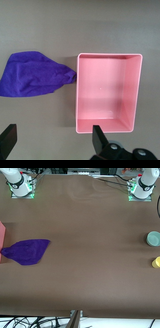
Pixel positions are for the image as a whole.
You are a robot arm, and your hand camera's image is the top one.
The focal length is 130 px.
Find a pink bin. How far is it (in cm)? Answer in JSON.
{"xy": [135, 93], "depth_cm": 52.2}
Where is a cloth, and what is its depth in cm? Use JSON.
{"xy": [32, 79], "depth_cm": 57.2}
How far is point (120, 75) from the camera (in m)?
0.587
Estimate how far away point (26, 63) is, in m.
0.558
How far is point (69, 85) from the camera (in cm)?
58.8
